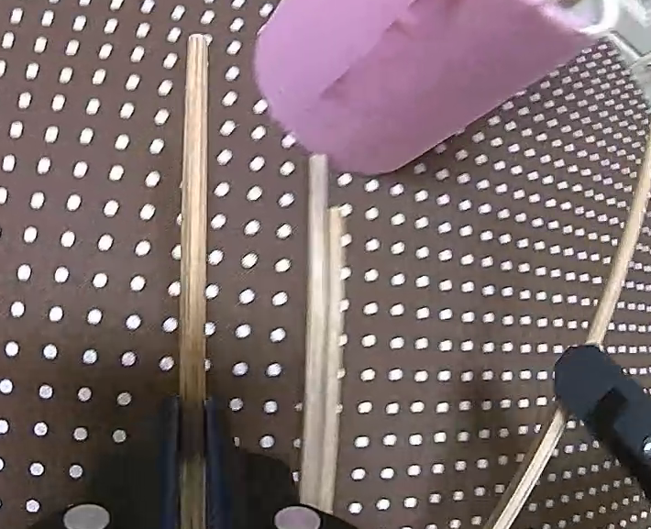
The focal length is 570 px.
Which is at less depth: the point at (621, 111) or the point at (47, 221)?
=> The point at (47, 221)
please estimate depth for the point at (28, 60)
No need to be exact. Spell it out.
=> Sixteen centimetres
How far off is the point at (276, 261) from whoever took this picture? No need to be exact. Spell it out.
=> Eighteen centimetres
